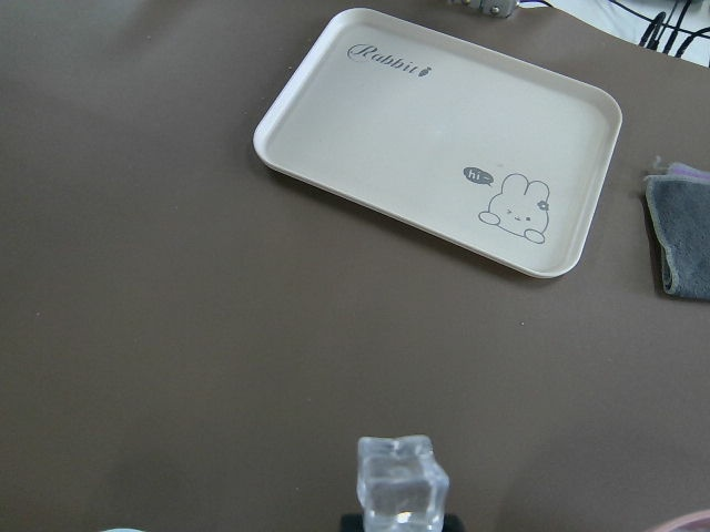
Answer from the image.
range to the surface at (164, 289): 42.1 cm
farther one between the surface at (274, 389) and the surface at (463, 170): the surface at (463, 170)
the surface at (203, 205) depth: 45.5 cm
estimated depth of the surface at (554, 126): 49.7 cm
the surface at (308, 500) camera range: 35.8 cm
